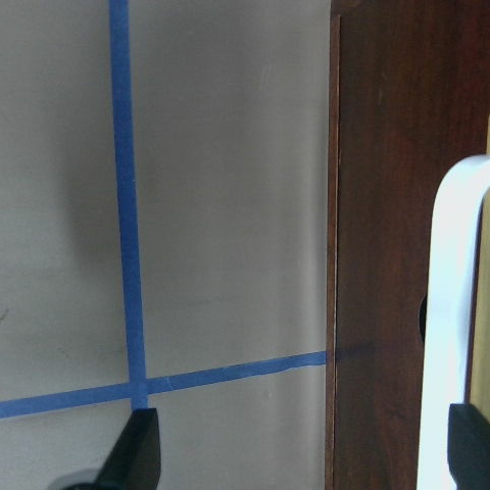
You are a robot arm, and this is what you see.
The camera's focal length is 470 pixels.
How far does the handle at (472, 176) sit to either side of the jaws? Use cm. Return JSON. Positive means left.
=> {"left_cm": -5.3}
Distance of the handle at (472, 176) from the lens? Use cm. Return JSON.
=> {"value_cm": 14.9}
End effector frame, image vertical: up or down toward the handle at (472, 176)? Return JSON.
=> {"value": "up"}
